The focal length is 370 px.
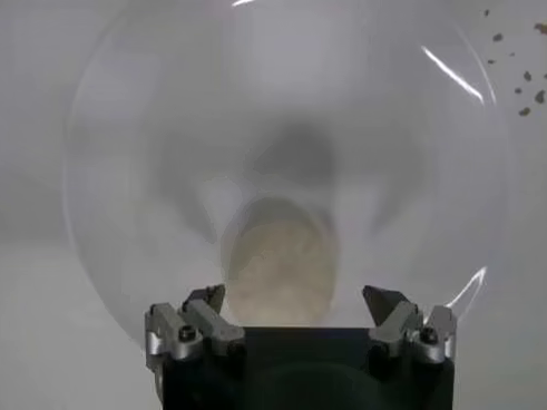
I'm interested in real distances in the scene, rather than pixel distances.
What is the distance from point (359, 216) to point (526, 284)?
155 mm

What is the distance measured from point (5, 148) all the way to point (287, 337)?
0.799 ft

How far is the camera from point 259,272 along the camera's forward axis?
0.890 feet

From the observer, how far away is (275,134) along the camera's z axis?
0.906ft

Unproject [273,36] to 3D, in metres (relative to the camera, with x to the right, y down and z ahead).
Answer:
(0.000, -0.125, 0.271)

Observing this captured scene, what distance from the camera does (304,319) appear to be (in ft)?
0.894

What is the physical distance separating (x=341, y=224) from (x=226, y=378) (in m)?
0.170

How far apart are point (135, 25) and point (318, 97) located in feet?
0.455

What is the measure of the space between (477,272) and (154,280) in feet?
0.828

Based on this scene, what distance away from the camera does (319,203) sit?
280 millimetres

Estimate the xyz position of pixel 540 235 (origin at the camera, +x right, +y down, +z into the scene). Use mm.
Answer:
(222, 25, 297)

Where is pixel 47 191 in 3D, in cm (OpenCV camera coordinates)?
(-16.4, -1.0, 26.4)

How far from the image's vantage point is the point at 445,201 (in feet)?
0.938

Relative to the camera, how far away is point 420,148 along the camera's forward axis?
0.930 ft

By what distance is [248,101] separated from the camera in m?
0.273

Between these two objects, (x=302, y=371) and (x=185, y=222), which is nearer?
(x=302, y=371)

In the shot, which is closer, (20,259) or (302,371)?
(302,371)

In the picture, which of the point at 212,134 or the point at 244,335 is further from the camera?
the point at 212,134

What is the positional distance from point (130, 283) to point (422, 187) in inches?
9.15

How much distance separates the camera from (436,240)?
0.941ft

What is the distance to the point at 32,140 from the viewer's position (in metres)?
0.263
